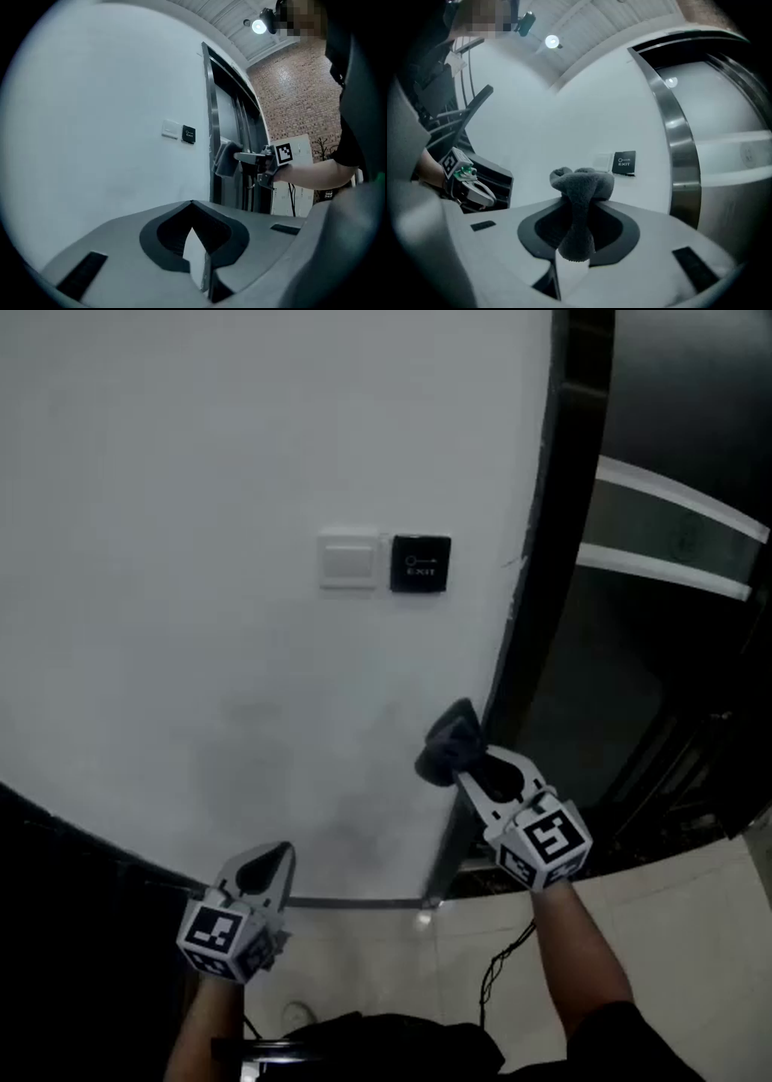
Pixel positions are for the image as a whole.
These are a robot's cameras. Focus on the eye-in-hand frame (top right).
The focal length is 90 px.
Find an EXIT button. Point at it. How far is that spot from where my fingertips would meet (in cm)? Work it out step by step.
Where the fingertips would meet: pixel (574, 191), depth: about 10.7 cm
EXIT button: pixel (624, 162), depth: about 29.9 cm
Ahead = object depth - fingertip depth = 29.9 - 10.7 = 19.2 cm
Right of the fingertips: about 16.4 cm
Down from the fingertips: about -0.7 cm
Distance = sqrt(ahead^2 + right^2 + down^2) = sqrt(19.2^2 + 16.4^2 + (-0.7)^2) = 25.3 cm
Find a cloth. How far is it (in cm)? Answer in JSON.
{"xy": [581, 199], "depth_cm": 8.6}
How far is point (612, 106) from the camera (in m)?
0.505
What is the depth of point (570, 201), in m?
0.087
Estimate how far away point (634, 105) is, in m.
0.385
